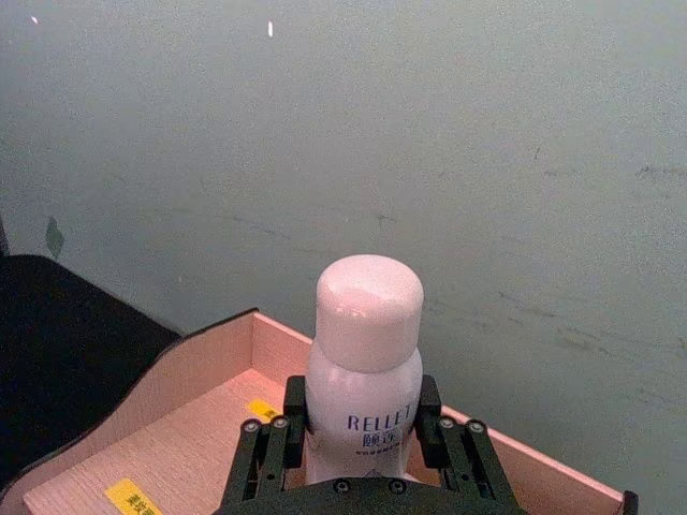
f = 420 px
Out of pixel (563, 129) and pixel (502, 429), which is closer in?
pixel (563, 129)
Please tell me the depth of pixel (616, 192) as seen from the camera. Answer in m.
0.255
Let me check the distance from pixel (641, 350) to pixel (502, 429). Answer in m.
0.122
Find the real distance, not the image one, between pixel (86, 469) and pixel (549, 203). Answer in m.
0.336
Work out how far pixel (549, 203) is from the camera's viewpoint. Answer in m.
0.277
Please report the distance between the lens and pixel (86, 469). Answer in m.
0.254
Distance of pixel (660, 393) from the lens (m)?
0.269
